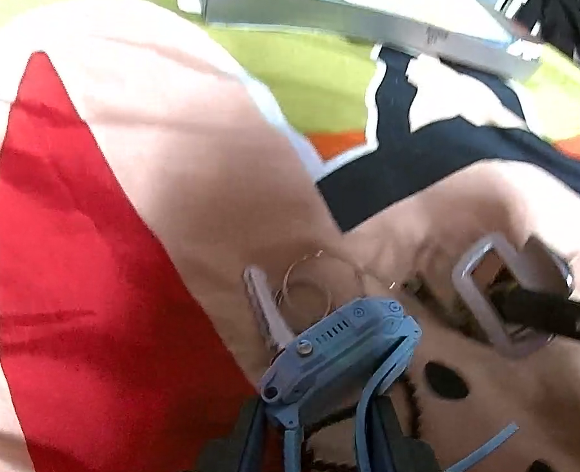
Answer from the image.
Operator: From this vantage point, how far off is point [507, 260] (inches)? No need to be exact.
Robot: 6 inches
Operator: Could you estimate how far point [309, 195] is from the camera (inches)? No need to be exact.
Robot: 9 inches
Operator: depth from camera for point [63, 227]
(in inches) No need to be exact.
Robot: 7 inches
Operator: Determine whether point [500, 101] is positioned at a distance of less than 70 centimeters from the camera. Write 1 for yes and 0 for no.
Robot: 1
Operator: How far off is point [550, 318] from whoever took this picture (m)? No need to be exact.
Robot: 0.15 meters
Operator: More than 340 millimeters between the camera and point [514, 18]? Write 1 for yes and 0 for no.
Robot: 1
